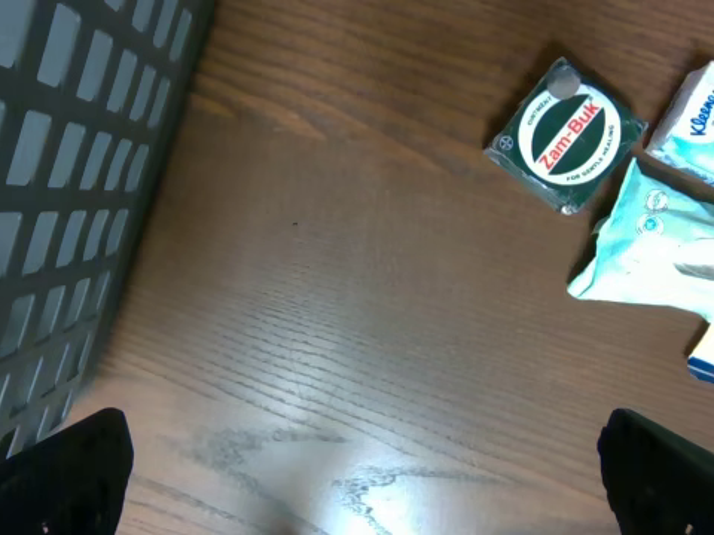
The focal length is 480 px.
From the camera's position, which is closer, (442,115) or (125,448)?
(125,448)

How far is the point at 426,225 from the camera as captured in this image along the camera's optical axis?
298 millimetres

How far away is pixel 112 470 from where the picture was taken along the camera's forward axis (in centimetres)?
9.2

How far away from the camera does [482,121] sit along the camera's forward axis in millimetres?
291

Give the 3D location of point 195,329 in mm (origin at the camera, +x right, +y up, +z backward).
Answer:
(-105, -40, -315)

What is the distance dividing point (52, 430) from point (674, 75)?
412 mm

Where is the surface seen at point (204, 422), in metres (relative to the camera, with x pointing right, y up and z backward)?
(-0.101, -0.103, -0.320)

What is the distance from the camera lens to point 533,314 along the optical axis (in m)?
0.299

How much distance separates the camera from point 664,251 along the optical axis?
25.9 centimetres

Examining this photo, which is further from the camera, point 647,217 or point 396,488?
point 396,488

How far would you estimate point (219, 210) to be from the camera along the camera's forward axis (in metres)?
0.307

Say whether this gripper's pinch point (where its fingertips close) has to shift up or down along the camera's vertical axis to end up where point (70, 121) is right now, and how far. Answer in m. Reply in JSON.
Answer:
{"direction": "up", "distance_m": 0.089}

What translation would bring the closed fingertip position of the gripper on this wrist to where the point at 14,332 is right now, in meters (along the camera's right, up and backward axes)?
(-0.139, 0.008, -0.100)

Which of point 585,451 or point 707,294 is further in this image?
point 585,451

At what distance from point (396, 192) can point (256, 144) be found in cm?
9.2

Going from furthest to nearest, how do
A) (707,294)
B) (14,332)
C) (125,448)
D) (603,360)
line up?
1. (603,360)
2. (707,294)
3. (14,332)
4. (125,448)

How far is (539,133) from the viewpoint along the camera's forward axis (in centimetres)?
26.6

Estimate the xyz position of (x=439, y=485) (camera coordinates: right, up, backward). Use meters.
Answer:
(0.054, -0.142, -0.313)

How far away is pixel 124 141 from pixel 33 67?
0.249 feet

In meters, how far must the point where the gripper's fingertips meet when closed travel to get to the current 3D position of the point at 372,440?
0.232

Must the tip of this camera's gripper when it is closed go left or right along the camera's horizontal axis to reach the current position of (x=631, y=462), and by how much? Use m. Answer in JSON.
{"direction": "right", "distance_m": 0.048}

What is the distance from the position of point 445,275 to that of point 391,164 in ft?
0.250

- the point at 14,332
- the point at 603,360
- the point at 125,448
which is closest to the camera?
the point at 125,448

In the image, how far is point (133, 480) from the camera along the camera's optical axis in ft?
1.074

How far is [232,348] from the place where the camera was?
1.030ft

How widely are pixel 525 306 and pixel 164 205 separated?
9.31 inches

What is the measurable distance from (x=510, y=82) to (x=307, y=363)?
21.4 cm
